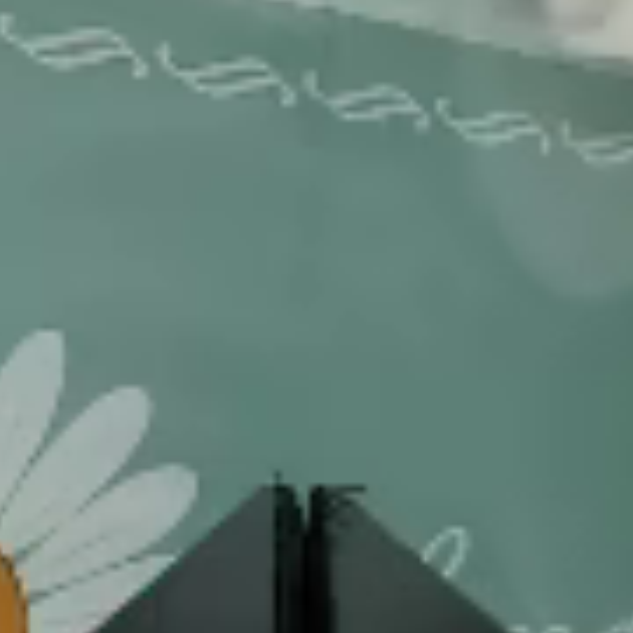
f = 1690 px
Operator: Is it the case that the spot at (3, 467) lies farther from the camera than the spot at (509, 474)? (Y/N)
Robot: N
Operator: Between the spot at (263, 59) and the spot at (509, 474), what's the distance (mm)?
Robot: 108 millimeters
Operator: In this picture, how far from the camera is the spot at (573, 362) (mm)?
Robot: 392 millimeters
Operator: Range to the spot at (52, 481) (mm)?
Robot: 325 millimeters
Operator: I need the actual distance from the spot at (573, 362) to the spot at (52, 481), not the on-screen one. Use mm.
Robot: 131 millimeters
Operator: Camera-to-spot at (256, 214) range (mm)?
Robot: 352 millimeters
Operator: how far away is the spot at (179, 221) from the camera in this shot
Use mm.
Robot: 342 millimeters
